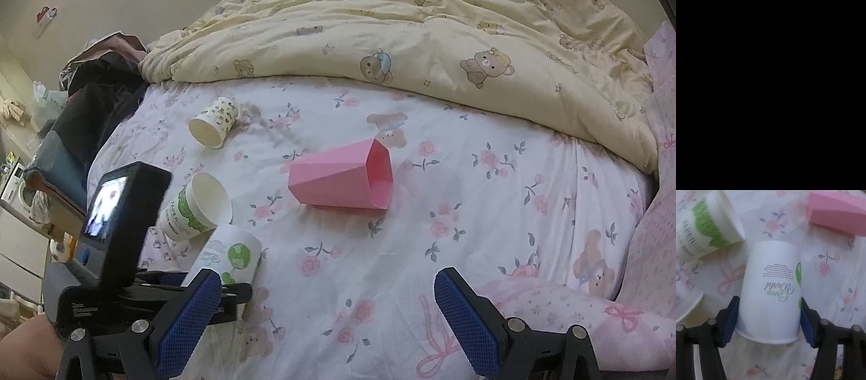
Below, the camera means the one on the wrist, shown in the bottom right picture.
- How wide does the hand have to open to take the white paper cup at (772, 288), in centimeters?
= 5.1
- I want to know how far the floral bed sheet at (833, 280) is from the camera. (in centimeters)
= 15.6
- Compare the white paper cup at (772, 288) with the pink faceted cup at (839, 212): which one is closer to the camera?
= white paper cup
